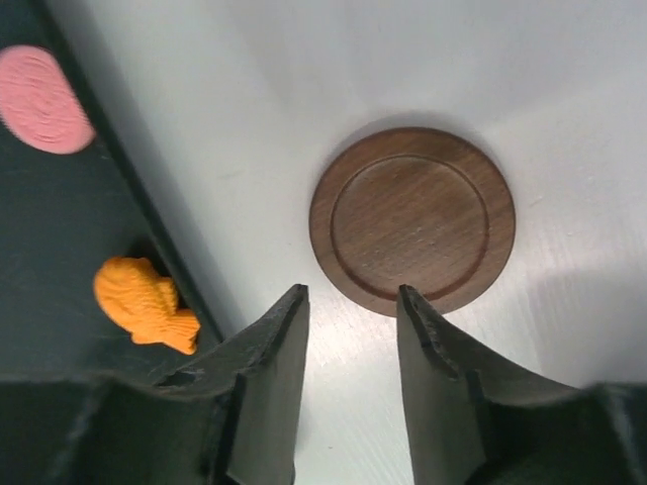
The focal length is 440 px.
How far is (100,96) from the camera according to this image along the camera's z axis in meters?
0.19

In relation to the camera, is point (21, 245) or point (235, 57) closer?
point (235, 57)

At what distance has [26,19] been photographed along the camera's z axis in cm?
18.5

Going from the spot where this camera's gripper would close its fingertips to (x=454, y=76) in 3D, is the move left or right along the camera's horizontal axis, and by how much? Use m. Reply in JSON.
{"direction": "right", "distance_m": 0.039}

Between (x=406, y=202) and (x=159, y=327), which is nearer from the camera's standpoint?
(x=406, y=202)

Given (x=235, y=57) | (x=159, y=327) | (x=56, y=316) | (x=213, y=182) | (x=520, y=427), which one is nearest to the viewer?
(x=520, y=427)

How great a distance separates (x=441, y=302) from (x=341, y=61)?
11.3 centimetres

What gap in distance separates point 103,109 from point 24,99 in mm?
31

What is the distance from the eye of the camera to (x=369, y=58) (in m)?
0.17

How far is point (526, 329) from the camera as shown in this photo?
201 millimetres

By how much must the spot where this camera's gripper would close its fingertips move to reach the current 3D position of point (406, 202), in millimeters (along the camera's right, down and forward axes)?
(25, -34, 32)

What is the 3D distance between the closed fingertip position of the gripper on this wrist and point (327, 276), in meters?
0.06

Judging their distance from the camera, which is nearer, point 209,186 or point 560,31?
point 560,31

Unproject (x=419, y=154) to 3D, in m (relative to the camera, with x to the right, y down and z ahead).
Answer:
(0.038, -0.035, 0.172)

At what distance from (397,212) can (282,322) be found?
0.09 meters

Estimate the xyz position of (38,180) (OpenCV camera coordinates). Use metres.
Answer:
(-0.135, -0.030, 0.217)

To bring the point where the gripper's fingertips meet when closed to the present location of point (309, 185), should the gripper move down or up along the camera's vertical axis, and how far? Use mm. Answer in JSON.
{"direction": "up", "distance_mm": 42}

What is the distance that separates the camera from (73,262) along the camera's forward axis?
0.23 metres

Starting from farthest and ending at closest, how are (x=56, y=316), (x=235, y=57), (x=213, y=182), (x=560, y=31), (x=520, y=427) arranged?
(x=56, y=316), (x=213, y=182), (x=235, y=57), (x=560, y=31), (x=520, y=427)

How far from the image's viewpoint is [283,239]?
0.20m

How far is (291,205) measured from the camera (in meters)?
0.20

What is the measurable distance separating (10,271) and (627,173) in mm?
302

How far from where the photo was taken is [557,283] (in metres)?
0.19

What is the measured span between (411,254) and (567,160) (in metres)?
0.07

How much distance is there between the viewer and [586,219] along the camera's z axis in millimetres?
174

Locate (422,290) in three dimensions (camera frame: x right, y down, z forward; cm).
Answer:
(4.5, 2.2, 19.7)

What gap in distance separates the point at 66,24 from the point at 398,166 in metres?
0.15
